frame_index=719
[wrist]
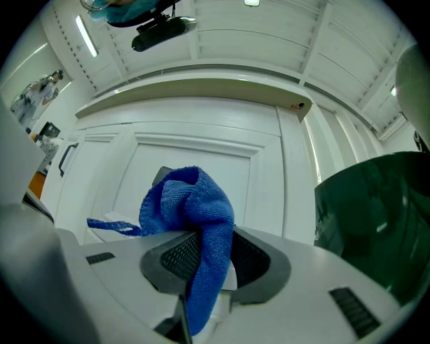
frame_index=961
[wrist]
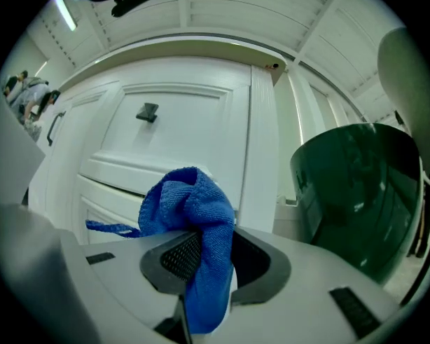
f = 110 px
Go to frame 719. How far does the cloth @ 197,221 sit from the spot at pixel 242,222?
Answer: The real-world distance between the spot at pixel 242,222 and the cloth @ 197,221 is approximately 2.3 in.
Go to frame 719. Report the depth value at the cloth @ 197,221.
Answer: The image puts the cloth @ 197,221 at a depth of 3.3 in.
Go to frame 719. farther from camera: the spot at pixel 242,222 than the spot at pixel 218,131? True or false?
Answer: false
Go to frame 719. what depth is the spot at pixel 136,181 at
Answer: The depth at the spot at pixel 136,181 is 5.6 in.
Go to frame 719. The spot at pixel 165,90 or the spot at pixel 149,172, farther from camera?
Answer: Measured from the camera, the farther of the spot at pixel 165,90 and the spot at pixel 149,172 is the spot at pixel 165,90.
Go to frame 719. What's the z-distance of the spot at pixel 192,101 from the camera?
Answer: The estimated depth of the spot at pixel 192,101 from the camera is 8.1 in.
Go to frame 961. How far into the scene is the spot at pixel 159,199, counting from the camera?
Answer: The spot at pixel 159,199 sits 3.9 in from the camera.
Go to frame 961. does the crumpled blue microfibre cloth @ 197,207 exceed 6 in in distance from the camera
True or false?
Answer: false
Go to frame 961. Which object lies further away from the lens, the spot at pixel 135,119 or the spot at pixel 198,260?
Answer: Of the spot at pixel 135,119 and the spot at pixel 198,260, the one with the larger depth is the spot at pixel 135,119.
